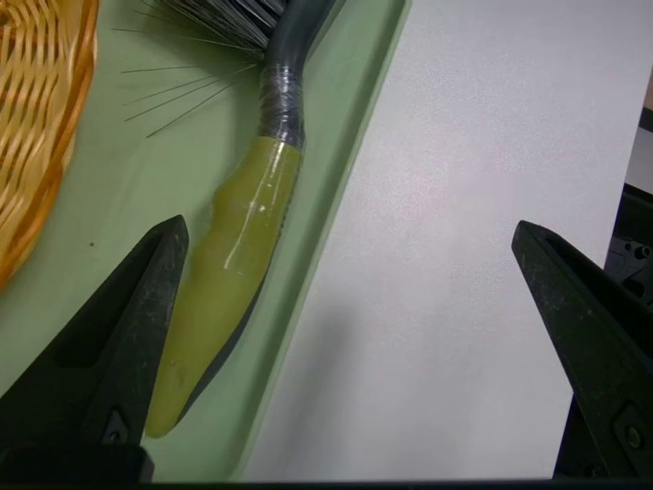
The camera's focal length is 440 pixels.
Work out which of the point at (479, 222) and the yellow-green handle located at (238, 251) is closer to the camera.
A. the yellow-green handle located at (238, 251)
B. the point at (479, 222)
A
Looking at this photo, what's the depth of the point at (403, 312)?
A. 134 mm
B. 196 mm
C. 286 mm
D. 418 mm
B
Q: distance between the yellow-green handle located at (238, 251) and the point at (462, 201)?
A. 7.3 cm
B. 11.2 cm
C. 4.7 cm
B
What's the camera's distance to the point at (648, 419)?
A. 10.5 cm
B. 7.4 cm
B
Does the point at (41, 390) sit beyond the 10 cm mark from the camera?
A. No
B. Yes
A
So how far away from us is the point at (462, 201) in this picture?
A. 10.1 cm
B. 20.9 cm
B
